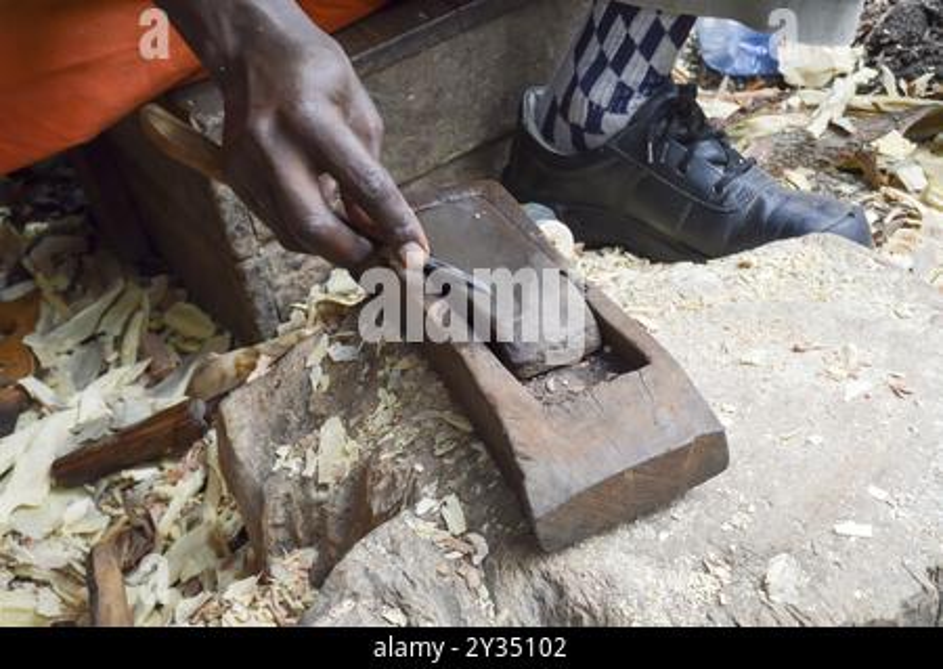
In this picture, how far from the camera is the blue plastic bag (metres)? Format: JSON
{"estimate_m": 1.68}

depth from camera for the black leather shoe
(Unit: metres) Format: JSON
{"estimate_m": 1.40}

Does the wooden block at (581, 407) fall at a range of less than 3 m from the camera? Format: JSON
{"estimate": true}

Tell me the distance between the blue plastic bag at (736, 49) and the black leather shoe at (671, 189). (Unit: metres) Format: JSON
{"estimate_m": 0.33}

